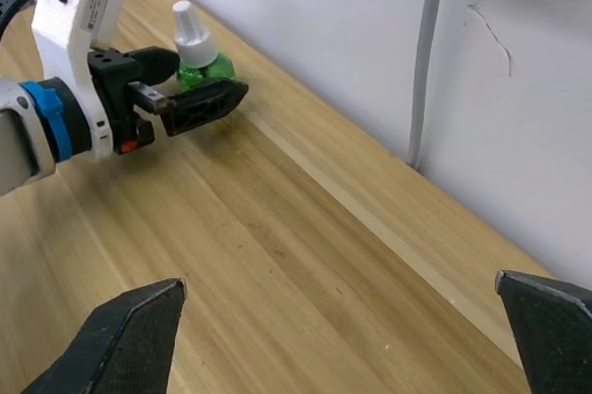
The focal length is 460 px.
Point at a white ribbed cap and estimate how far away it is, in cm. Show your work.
Pixel: (195, 44)
Edges: (175, 39), (207, 28)
Size in pixels = sqrt((207 - 175)^2 + (39 - 28)^2) = 34 px
True size ≈ 2.6 cm
Depth = focal length * true size / size in pixels = 460 * 2.6 / 34 = 35.2 cm
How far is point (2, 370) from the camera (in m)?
0.252
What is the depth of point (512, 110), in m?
0.240
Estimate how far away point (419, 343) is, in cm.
23.6
